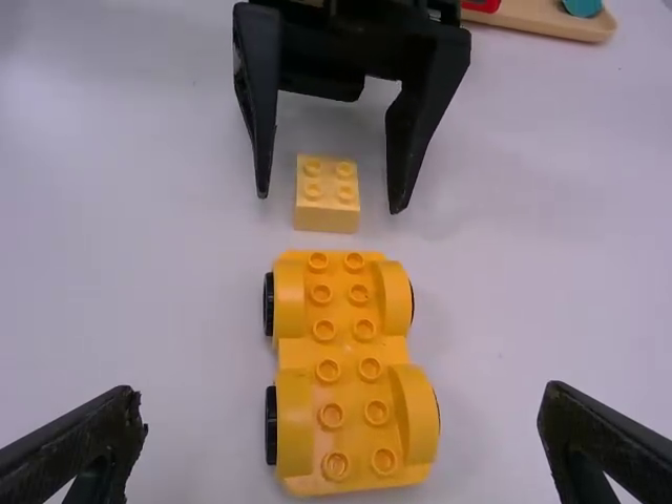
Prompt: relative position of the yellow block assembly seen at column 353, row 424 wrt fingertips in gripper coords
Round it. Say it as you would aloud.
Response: Zero centimetres right, then four centimetres down, then three centimetres forward

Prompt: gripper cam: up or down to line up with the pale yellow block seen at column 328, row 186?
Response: Up

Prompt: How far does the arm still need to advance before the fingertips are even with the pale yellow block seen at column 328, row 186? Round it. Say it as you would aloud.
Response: Thirteen centimetres

